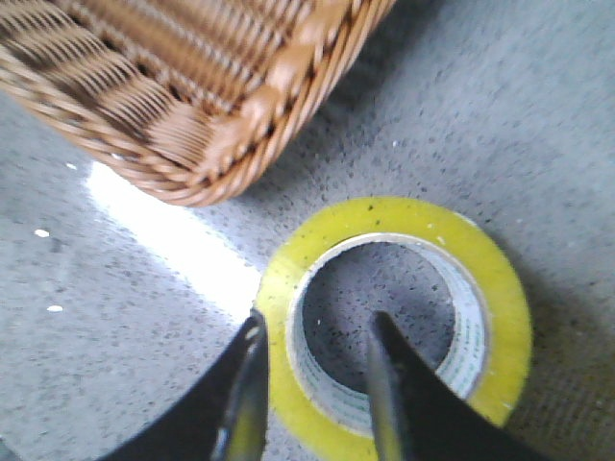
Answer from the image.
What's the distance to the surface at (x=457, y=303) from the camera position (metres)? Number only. 0.220
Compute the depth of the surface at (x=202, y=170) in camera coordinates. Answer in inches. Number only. 6.9
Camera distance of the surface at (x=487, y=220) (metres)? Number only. 0.233
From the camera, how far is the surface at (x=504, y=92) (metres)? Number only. 0.235
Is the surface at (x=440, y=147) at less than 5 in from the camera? no
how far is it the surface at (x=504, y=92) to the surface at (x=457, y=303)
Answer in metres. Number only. 0.107
